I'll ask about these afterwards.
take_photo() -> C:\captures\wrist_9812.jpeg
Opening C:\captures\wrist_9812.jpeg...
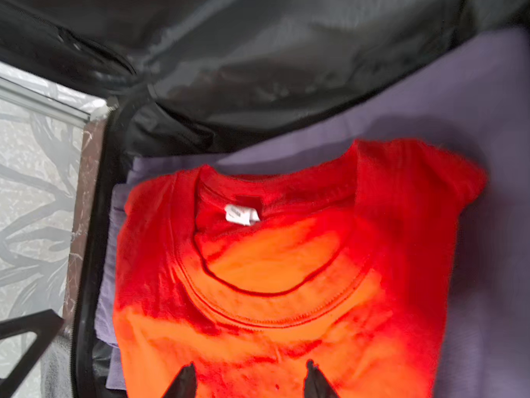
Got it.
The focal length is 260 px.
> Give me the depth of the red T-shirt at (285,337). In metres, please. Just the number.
0.172
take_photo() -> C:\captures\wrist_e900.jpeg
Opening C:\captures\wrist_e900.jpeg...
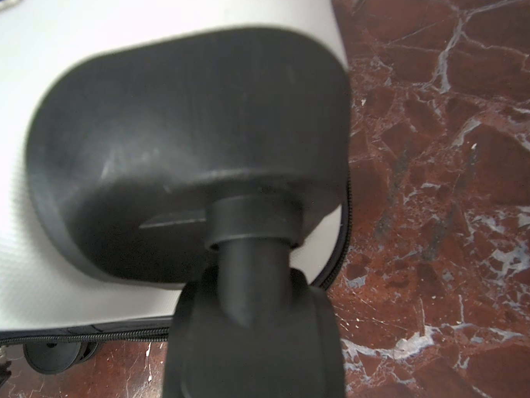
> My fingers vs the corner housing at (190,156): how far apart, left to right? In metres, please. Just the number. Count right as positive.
-0.010
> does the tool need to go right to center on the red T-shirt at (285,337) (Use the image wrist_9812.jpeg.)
Yes
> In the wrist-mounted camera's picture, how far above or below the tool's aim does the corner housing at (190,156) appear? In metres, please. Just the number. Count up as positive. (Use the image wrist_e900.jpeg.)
0.076
